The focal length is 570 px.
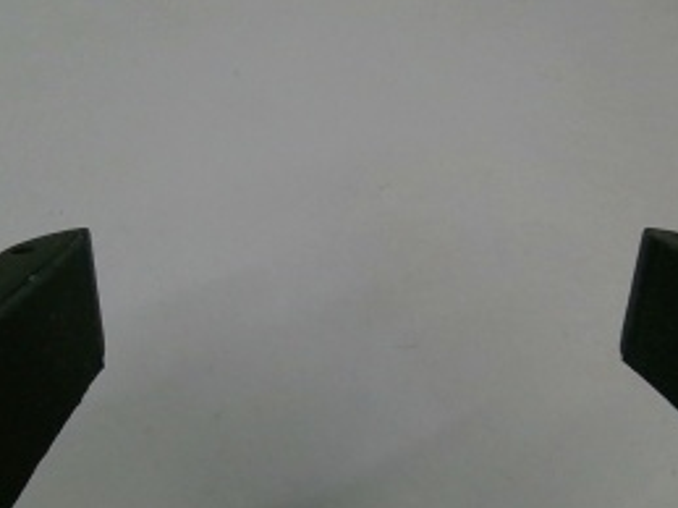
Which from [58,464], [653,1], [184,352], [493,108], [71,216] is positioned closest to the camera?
[58,464]

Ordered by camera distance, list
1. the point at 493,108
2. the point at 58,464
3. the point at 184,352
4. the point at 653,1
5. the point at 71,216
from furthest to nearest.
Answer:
the point at 653,1 → the point at 493,108 → the point at 71,216 → the point at 184,352 → the point at 58,464

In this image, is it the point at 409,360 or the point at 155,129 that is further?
the point at 155,129

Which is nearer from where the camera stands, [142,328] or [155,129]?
[142,328]

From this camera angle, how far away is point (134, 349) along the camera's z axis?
0.153 metres

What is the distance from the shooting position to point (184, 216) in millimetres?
181

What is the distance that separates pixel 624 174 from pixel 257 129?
0.143 metres

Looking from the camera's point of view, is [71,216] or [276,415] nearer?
[276,415]

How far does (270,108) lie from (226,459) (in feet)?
0.431

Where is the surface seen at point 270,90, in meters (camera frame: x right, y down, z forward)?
(-0.027, -0.065, 0.223)

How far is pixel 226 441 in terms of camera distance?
5.61 inches

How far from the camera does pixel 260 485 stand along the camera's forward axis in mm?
138

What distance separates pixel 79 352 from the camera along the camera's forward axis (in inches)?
3.31

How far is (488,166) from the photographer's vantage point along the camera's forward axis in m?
0.215

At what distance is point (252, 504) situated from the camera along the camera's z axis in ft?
0.443

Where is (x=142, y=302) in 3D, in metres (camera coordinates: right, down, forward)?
(-0.056, 0.014, 0.161)

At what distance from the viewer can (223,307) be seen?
0.539ft

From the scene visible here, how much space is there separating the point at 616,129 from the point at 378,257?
13.0 centimetres

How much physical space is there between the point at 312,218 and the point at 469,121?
0.084m

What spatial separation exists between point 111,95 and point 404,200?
0.116 m

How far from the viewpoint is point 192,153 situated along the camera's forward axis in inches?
7.77

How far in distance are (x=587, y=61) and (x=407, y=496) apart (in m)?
0.219

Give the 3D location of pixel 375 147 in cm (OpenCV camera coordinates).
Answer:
(1.4, -4.0, 21.2)
